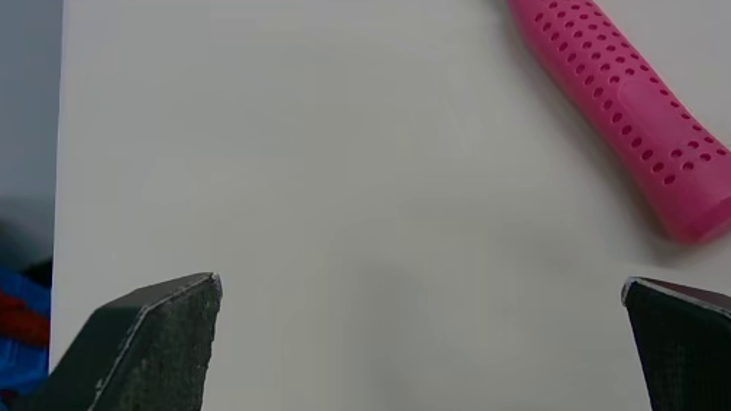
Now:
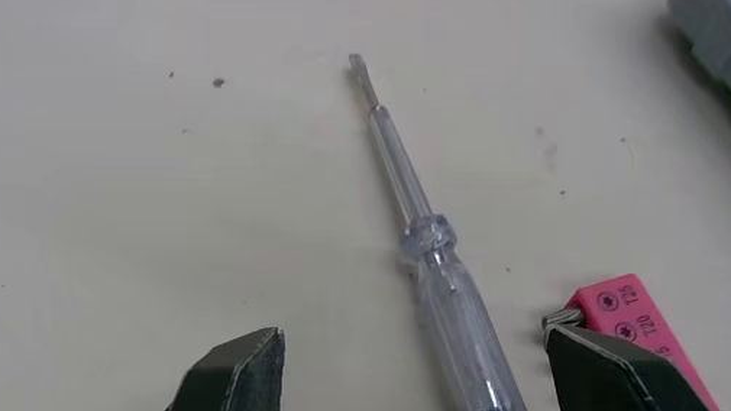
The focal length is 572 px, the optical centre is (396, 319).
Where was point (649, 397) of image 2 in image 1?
on the gripper
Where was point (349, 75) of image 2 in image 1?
out of view
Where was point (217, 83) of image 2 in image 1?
out of view
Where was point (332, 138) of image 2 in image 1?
out of view
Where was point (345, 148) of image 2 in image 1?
out of view
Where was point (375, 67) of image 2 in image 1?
out of view
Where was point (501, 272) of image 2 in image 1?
out of view
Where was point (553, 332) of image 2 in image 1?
on the gripper
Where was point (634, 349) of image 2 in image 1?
on the gripper
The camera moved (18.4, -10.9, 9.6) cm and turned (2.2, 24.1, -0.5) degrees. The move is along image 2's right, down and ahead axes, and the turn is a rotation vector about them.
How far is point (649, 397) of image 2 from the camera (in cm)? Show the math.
In image 1: it moves with the camera, so can't triangulate
Depth: about 6.8 cm
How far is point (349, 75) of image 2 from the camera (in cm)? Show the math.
In image 1: out of view, so can't triangulate
Depth: about 16.8 cm
